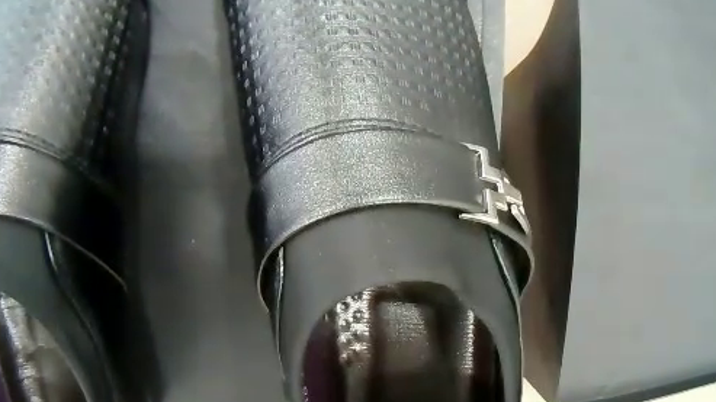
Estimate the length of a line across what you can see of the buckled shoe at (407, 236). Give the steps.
Physical size ≈ 7.2 cm
Edges: (256, 253), (525, 223)
Size in the image = √((525 - 256)² + (253 - 223)²) = 271 px
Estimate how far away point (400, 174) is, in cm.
11.9
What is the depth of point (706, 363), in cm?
26.4
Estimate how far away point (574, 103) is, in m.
0.210
